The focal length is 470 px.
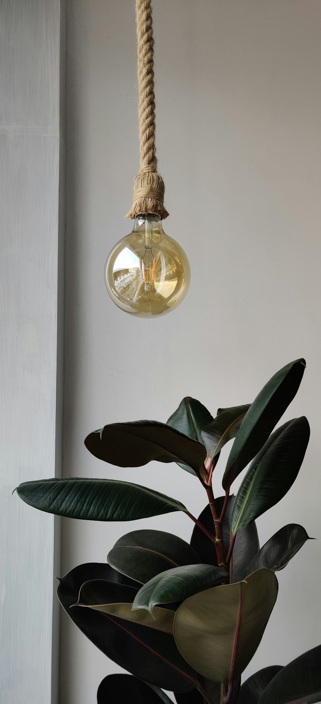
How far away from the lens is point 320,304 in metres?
1.38

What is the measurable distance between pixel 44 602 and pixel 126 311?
2.66 ft

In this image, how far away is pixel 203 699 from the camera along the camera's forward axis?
87 centimetres

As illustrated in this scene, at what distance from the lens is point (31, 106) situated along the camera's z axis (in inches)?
51.6

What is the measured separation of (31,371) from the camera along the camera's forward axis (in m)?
1.24

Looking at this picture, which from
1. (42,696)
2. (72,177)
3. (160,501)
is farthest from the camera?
(72,177)

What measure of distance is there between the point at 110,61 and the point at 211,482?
129 cm

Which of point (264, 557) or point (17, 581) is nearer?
point (264, 557)

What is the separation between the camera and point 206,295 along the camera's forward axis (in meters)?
1.38

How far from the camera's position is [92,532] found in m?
1.29

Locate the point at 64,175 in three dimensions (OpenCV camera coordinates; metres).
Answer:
(-0.28, -0.52, 1.39)

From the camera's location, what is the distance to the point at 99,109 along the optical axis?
143cm

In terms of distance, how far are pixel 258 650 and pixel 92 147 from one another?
1479 millimetres

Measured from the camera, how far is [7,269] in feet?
4.16

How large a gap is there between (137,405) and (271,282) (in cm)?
53

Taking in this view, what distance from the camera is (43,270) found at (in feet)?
4.16

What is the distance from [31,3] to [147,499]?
4.58ft

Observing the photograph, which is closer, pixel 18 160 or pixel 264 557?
pixel 264 557

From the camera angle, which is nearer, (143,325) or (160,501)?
(160,501)

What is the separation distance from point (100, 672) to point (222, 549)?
2.33 ft

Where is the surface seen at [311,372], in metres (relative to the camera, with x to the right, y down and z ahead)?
(0.43, 0.06, 1.35)

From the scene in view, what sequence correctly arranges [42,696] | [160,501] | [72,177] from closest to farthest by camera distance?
[160,501] < [42,696] < [72,177]

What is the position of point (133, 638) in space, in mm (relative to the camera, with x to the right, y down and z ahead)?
(-46, 487, 807)
